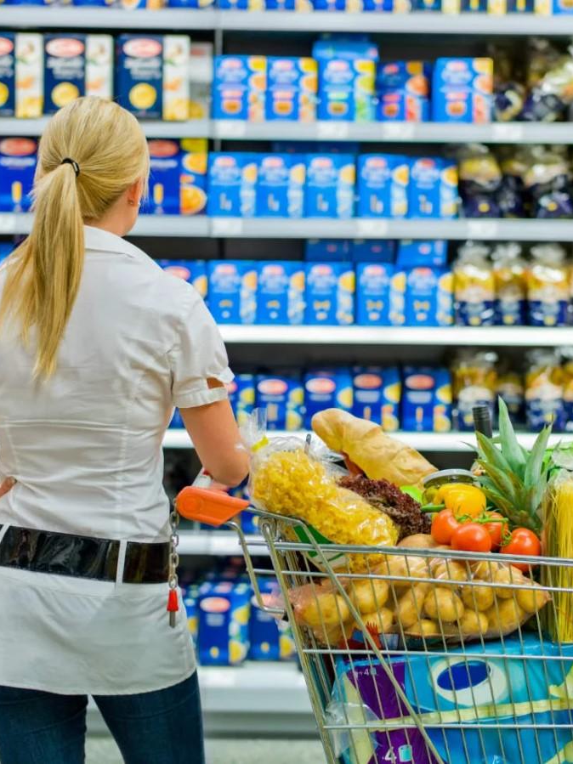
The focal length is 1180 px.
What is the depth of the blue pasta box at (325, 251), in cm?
354.7
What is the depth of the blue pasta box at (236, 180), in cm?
342.2
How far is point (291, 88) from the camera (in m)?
3.402
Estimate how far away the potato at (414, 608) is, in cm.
148.5
